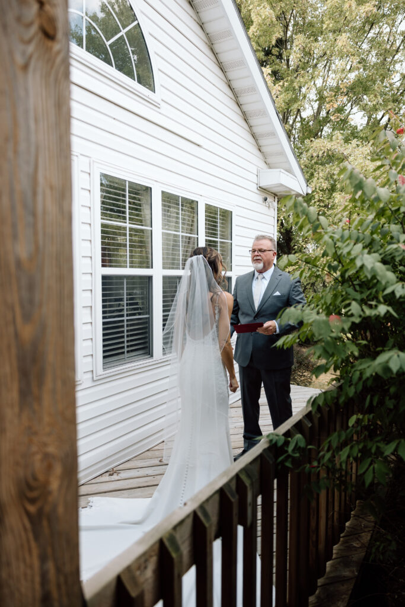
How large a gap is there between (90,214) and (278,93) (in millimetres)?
11042

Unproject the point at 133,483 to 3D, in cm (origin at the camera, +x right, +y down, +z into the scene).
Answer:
(-64, 165, 365)

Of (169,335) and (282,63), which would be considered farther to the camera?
(282,63)

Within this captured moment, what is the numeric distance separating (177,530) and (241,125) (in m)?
6.72

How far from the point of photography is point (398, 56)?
12914 mm

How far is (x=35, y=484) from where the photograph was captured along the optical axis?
71 cm

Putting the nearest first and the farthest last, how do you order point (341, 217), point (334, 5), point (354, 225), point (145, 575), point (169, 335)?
point (145, 575) → point (354, 225) → point (341, 217) → point (169, 335) → point (334, 5)

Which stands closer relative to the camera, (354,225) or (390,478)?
(354,225)

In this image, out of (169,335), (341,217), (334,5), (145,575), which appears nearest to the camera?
(145,575)

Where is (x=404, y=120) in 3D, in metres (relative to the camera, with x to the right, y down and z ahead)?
(1.14, -1.03, 2.24)

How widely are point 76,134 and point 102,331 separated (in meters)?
1.85

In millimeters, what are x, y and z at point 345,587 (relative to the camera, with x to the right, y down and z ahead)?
(804, 1596, 2236)

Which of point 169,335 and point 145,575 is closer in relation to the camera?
point 145,575

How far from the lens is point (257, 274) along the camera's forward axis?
165 inches

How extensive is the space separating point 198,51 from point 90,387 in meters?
4.70

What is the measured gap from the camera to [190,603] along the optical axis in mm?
2047

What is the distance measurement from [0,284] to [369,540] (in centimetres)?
291

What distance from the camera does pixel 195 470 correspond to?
9.77ft

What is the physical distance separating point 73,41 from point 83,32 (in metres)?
0.17

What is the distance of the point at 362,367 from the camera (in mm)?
1423

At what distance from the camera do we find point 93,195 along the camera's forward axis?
12.4ft

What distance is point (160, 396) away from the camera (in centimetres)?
483

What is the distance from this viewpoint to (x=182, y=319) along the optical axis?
3.36 metres
